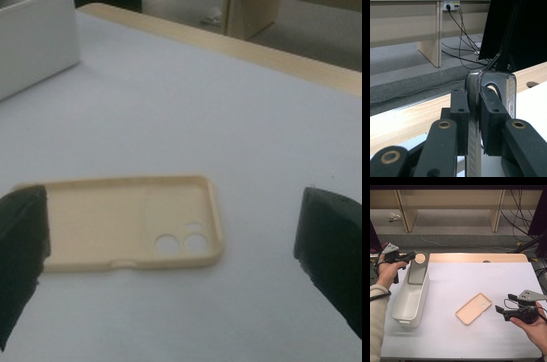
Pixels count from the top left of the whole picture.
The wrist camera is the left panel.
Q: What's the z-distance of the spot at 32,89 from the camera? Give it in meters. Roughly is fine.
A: 0.38 m
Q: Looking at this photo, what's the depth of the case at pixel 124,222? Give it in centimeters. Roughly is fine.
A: 25 cm
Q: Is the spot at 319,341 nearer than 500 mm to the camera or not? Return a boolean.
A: true
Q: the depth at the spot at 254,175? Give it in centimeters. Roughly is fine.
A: 28 cm
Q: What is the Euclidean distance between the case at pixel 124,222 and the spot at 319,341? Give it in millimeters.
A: 145 mm
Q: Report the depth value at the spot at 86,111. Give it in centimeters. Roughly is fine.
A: 35 cm
